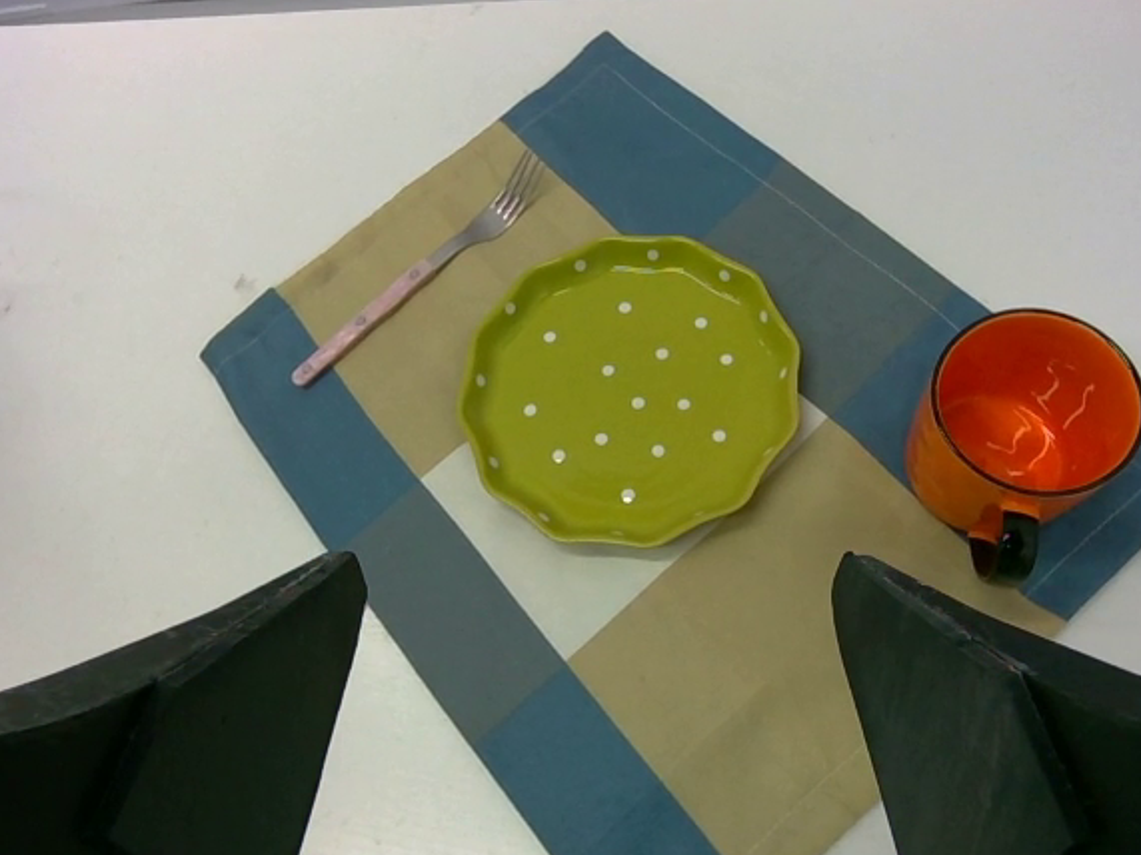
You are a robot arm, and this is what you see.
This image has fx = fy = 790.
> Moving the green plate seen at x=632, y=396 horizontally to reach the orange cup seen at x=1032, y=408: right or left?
Right
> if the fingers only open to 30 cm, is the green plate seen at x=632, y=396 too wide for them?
No
